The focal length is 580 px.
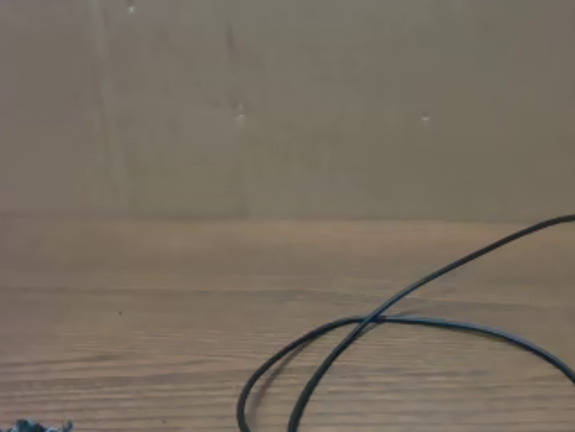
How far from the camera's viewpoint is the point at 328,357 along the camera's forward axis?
1.348ft

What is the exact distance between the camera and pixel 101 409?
0.384 metres

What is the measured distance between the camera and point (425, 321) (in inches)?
17.46

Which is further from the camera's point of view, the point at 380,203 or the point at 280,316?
the point at 380,203

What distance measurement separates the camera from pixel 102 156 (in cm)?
66.7

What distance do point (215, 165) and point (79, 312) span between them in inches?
8.67

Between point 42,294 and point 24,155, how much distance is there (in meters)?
0.221

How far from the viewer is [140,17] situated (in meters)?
0.603

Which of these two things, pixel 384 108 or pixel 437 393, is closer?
pixel 437 393

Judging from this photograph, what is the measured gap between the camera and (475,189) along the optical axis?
1.962 ft

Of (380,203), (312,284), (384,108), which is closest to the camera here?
(312,284)

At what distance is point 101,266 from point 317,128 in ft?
0.827

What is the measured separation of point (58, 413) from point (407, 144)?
1.303ft

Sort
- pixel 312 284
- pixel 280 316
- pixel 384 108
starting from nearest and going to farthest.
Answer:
1. pixel 280 316
2. pixel 312 284
3. pixel 384 108

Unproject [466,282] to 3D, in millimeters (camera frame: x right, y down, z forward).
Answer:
(158, 58, 495)

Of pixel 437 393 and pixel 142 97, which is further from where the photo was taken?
pixel 142 97

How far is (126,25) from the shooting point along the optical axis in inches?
23.99

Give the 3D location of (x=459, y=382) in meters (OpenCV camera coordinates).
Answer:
(0.115, 0.112, 0.375)

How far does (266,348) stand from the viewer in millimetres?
431

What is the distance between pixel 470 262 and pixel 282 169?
225mm

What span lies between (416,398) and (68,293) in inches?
12.65

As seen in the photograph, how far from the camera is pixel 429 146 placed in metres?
0.592

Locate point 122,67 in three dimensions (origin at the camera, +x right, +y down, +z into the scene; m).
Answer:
(-0.166, -0.152, 0.626)
